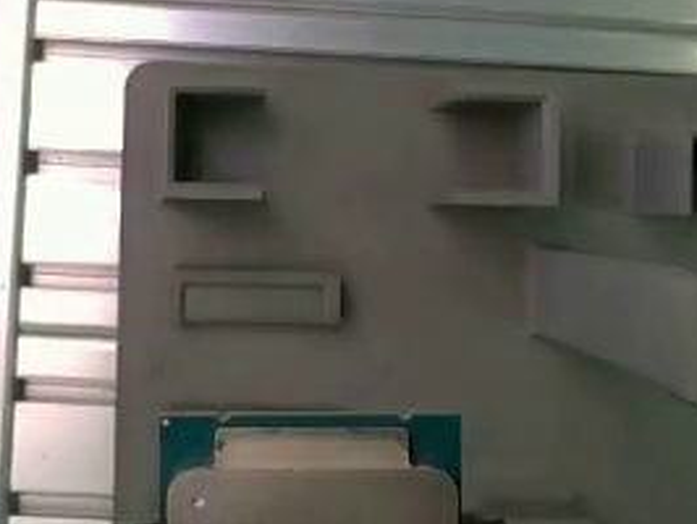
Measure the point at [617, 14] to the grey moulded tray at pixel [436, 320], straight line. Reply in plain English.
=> Close to 12.9 cm.
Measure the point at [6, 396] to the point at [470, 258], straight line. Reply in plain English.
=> Close to 17.0 cm.
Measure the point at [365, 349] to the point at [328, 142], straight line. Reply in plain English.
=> Close to 7.3 cm.
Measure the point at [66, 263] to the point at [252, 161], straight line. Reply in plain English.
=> Close to 7.5 cm.
